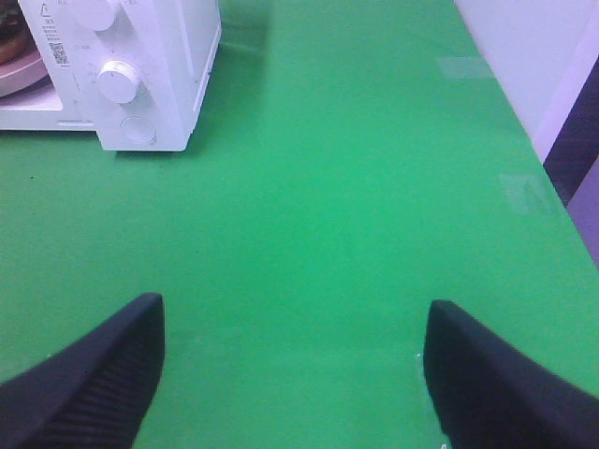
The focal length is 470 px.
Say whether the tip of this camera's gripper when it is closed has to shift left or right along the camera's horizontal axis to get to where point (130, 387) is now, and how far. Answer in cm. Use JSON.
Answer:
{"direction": "left", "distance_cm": 3.4}

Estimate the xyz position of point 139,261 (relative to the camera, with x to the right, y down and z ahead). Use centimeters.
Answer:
(-14.6, 4.9, 43.1)

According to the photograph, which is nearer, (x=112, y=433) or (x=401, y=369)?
(x=112, y=433)

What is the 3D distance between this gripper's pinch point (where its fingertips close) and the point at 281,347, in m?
0.265

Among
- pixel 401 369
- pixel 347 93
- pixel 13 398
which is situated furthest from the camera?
pixel 347 93

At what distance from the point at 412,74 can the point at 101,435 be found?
0.621 m

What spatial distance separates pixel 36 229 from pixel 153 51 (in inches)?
8.10

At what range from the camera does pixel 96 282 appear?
0.416m

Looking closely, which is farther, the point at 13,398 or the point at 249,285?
the point at 249,285

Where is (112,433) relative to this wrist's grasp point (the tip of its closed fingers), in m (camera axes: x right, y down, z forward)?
(-0.035, 0.011, -0.032)

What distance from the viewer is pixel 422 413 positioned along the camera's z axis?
0.338 meters

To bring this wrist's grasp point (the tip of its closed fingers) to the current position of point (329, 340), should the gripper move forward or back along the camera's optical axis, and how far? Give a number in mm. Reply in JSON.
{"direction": "forward", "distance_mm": 256}

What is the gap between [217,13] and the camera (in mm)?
672

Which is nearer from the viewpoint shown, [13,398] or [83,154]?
[13,398]

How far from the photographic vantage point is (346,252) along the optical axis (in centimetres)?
43.5

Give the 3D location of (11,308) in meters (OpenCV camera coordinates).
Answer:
(-0.243, 0.085, 0.400)

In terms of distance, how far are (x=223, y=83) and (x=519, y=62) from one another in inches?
14.79

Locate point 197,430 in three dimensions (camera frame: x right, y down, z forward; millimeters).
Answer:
(-73, 158, 334)

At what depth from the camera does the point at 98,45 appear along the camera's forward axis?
41.9 cm

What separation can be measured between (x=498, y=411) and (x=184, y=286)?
1.164 ft

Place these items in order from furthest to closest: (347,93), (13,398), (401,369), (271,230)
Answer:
(347,93)
(271,230)
(401,369)
(13,398)

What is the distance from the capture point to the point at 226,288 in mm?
411

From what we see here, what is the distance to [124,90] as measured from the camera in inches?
17.31

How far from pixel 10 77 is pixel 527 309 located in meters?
0.550

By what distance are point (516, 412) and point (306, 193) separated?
1.340 ft

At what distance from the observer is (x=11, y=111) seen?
50.2 centimetres

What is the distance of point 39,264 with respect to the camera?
16.96 inches
